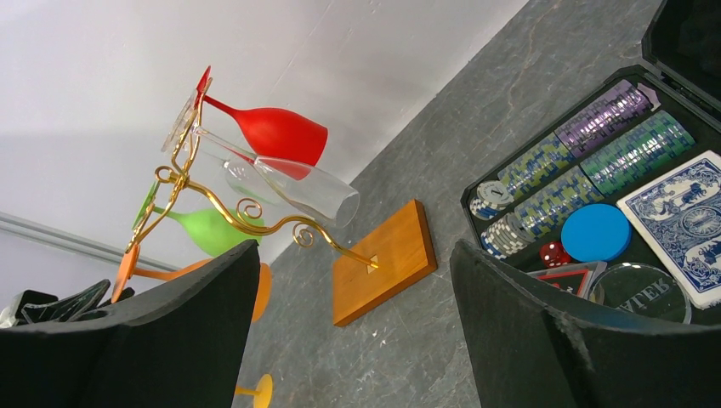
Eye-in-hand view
So how far away from us is the black case at <687, 88> in this picture? Roughly is fine. 28 cm
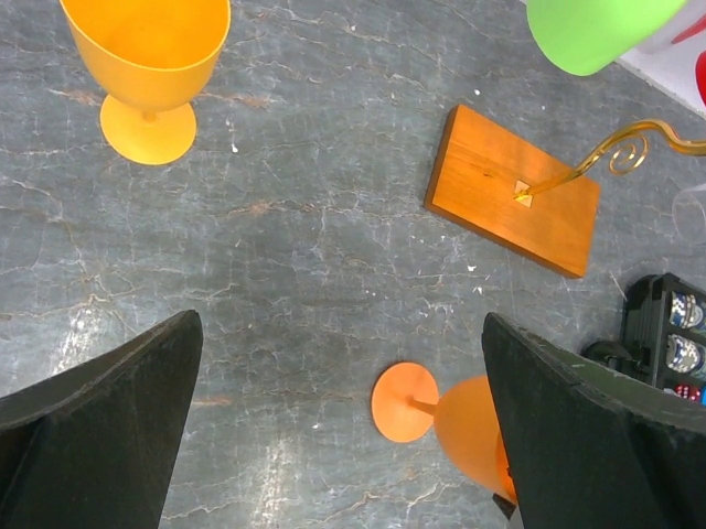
So how far away from us is the yellow cup at <149, 41> in this picture? Roughly is fine. 32 cm
